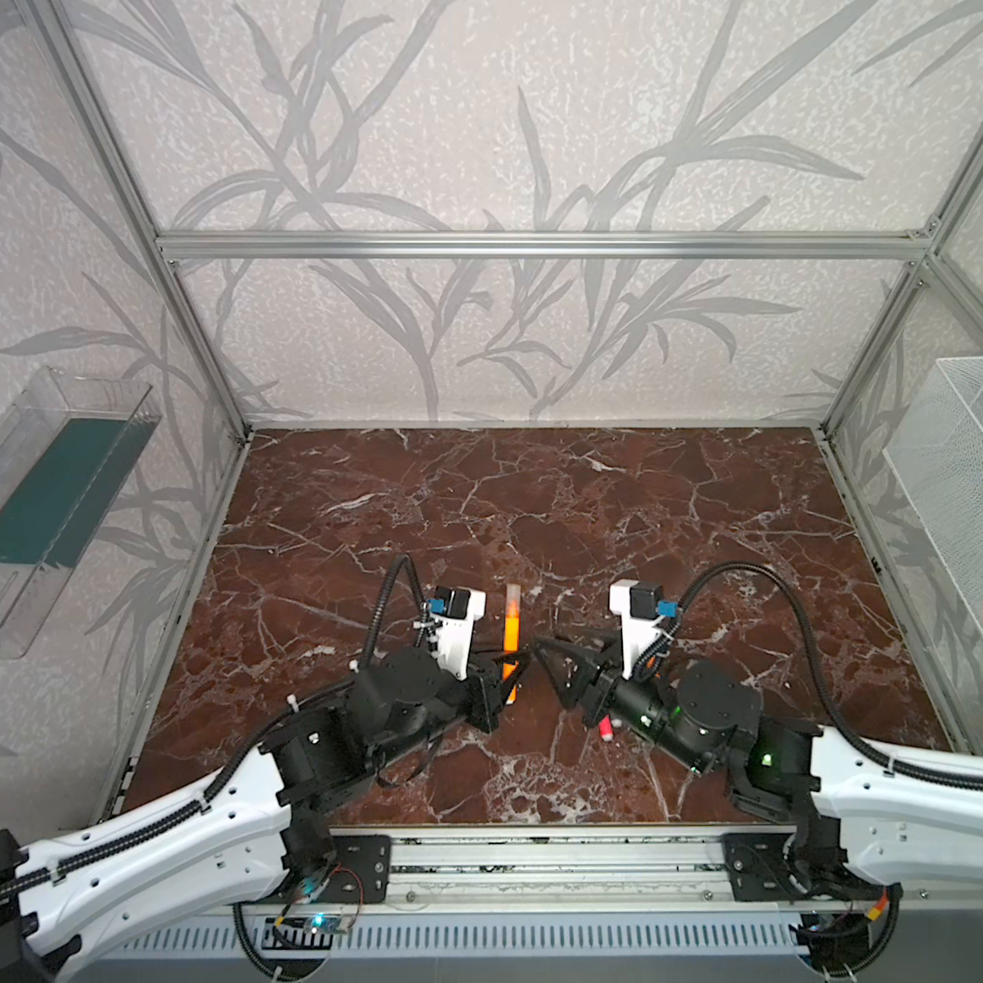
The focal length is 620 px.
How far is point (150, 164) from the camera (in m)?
0.883
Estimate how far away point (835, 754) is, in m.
0.538
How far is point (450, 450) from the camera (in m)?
1.197
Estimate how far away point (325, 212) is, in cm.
94.6
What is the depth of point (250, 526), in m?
1.087
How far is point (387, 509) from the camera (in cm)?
111.0
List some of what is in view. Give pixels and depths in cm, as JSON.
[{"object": "aluminium base rail", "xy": [674, 869], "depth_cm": 76.6}]
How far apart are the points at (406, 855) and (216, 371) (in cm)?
86.0
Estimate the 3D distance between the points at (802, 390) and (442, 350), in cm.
71.0
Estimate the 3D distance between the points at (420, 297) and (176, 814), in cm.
82.6
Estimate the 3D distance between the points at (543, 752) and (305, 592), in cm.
44.9
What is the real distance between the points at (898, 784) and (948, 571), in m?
0.409
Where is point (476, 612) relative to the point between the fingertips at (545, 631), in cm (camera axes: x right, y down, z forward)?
-7.5, -2.8, -3.1
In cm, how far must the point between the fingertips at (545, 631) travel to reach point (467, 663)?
9.8
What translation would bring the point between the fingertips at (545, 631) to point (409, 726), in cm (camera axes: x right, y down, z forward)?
-13.0, 5.6, -12.3
